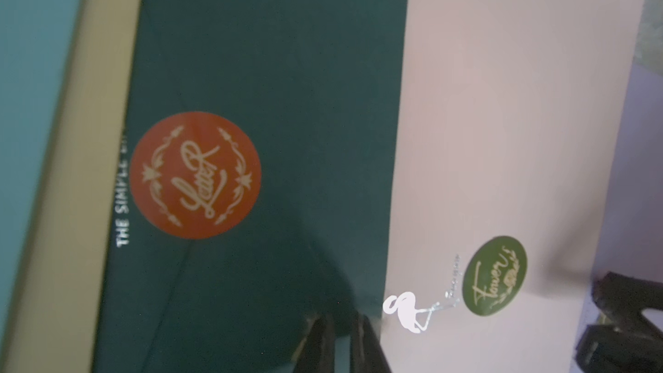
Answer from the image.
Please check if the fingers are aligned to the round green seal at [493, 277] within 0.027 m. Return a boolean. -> False
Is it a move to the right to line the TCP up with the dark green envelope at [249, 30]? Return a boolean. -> False
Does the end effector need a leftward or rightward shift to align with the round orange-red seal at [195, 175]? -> Left.
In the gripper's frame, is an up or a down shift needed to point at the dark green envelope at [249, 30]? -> Up.
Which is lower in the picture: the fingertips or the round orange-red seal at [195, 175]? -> The fingertips.
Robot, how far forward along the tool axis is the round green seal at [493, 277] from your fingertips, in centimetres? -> 2.1 cm.
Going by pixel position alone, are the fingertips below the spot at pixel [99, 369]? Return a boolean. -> False.
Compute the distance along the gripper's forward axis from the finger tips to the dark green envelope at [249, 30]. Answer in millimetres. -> 17 mm.
